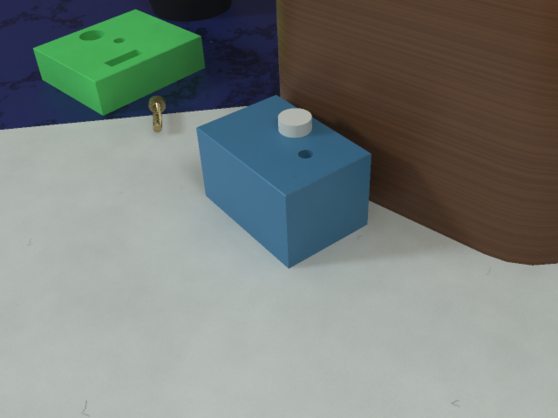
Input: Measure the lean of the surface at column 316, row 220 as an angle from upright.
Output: approx. 0°
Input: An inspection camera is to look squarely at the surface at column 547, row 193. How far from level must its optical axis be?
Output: approx. 0°
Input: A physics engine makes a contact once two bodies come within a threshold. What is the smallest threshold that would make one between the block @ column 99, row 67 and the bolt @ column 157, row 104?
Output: approx. 2.1 cm
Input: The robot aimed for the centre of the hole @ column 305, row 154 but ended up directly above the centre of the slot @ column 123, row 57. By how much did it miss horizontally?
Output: approx. 20.2 cm
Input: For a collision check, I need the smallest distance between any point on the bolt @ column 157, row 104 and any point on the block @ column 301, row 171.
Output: approx. 7.3 cm
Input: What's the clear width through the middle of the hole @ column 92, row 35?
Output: approx. 1.9 cm
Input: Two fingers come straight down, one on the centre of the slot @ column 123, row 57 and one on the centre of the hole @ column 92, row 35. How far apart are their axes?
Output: approx. 5.2 cm
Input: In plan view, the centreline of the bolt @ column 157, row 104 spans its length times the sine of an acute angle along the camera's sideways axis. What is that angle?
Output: approx. 7°
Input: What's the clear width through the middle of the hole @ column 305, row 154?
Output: approx. 0.7 cm
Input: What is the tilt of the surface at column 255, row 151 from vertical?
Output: approx. 90°
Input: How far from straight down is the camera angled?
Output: approx. 51°
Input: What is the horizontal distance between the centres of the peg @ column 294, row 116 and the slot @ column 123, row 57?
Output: approx. 18.0 cm
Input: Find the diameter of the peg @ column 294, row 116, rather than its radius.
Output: approx. 1.8 cm
